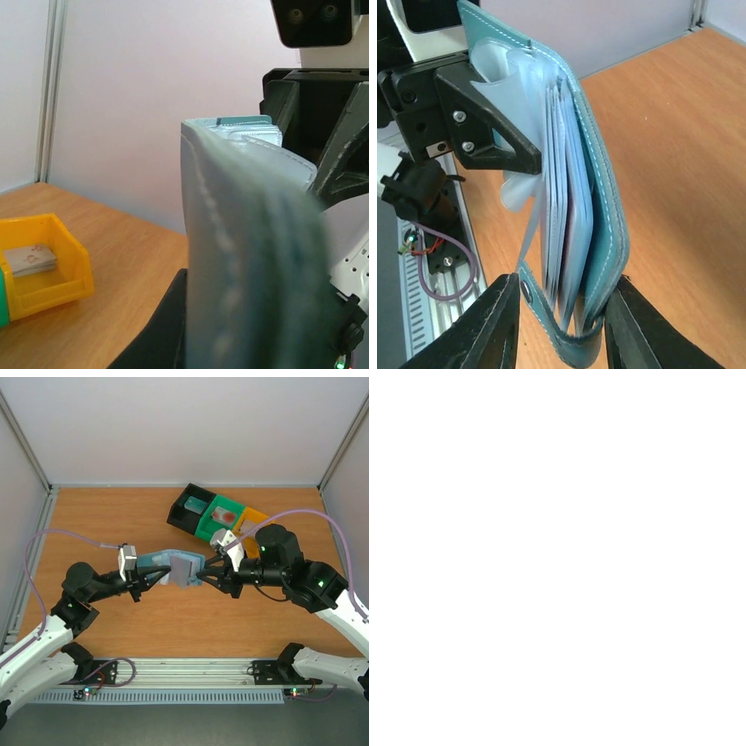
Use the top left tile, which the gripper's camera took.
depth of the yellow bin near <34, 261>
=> ~53.7 centimeters
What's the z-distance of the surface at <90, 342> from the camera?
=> ~43.6 centimeters
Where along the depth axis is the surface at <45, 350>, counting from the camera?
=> ~41.1 centimeters
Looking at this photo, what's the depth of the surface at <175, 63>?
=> ~70.9 centimeters
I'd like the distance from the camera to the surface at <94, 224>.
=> ~73.5 centimeters
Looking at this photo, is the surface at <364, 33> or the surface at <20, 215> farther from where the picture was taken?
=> The surface at <20, 215>
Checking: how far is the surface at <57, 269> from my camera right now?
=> ~55.7 centimeters
